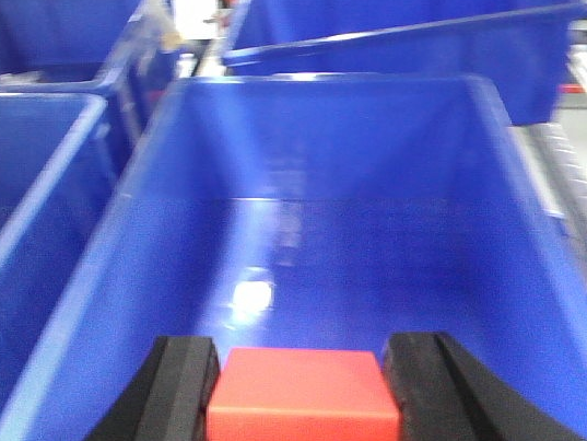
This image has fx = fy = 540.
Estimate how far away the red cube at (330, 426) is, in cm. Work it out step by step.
Actual size ≈ 3.1 cm
Opposite edges: (207, 426), (398, 426)
Apparent size = 398 − 207 = 191 px
Distance = focal length × actual size ÷ apparent size = 540 × 3.1 ÷ 191 = 8.8 cm
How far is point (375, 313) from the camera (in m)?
0.56
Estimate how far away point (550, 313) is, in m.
0.37
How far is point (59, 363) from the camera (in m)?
0.34
